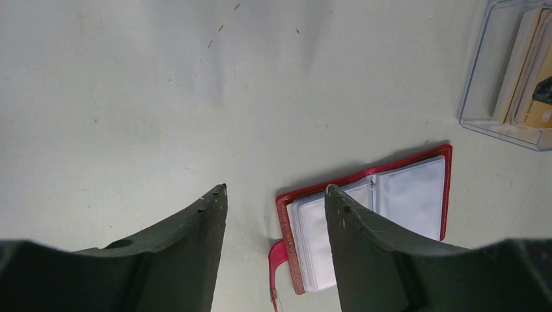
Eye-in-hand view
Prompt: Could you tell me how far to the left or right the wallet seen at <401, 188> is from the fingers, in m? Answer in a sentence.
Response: The left/right gap between the gripper fingers and the wallet seen at <401, 188> measures 0.104 m to the right.

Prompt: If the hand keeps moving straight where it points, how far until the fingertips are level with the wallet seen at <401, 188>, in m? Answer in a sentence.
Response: The gripper's remaining advance to be level with the wallet seen at <401, 188> is 0.047 m.

